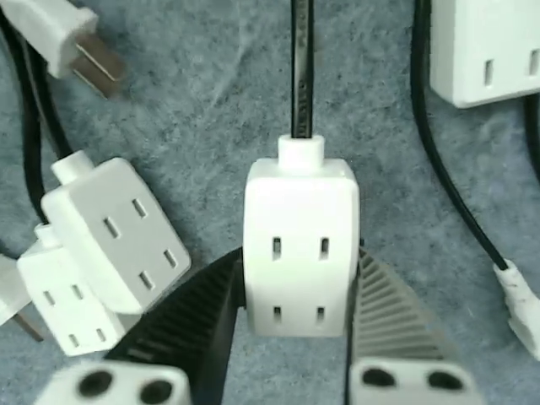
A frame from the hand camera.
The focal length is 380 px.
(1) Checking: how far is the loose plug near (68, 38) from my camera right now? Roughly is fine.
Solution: 10cm.
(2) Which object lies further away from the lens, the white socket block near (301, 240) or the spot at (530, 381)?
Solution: The spot at (530, 381).
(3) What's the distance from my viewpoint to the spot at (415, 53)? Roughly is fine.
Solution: 12cm.
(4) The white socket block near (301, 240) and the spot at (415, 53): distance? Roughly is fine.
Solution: 7cm.
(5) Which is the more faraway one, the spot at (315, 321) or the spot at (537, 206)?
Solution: The spot at (537, 206).
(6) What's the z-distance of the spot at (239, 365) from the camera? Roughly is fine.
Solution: 19cm.
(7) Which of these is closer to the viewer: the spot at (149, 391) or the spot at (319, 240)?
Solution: The spot at (149, 391).
